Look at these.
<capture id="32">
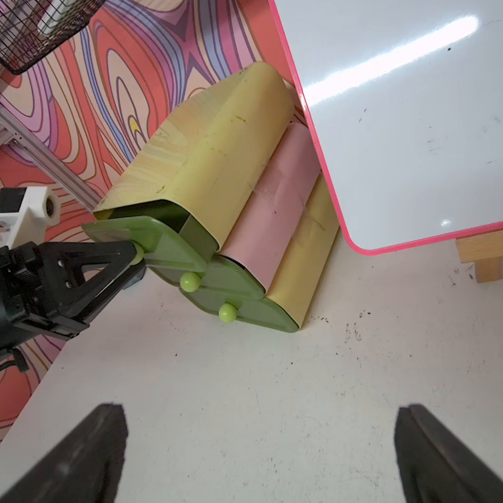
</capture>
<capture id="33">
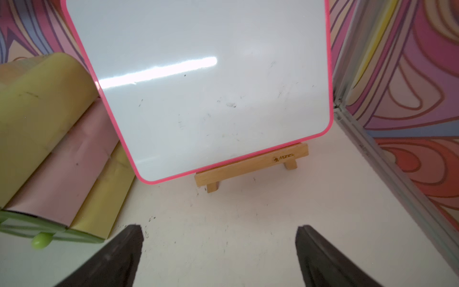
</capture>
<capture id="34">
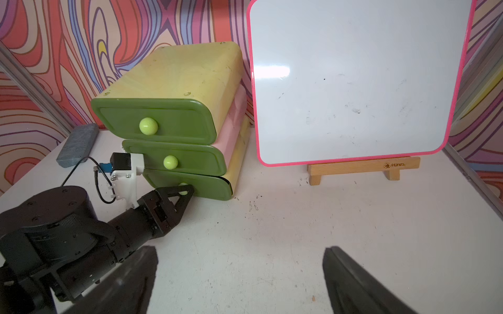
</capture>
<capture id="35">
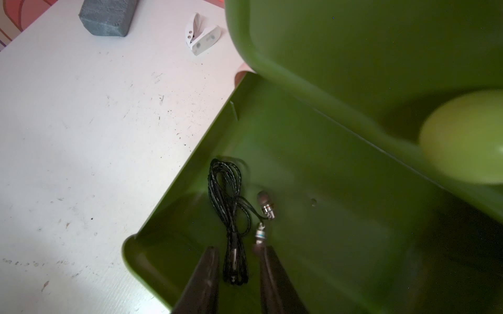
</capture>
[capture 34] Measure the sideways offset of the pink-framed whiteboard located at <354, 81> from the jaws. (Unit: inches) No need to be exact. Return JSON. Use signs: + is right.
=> {"right_in": 8}
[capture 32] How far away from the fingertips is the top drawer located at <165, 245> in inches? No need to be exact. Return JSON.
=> {"estimate_in": 9}
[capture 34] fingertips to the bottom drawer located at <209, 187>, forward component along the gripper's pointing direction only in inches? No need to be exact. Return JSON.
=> {"estimate_in": 9}
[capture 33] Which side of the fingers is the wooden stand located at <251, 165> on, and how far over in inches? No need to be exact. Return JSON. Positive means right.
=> {"right_in": 2}
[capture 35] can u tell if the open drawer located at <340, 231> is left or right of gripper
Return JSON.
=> {"estimate": "right"}
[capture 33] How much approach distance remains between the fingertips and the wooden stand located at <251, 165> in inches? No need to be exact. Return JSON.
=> {"estimate_in": 6}
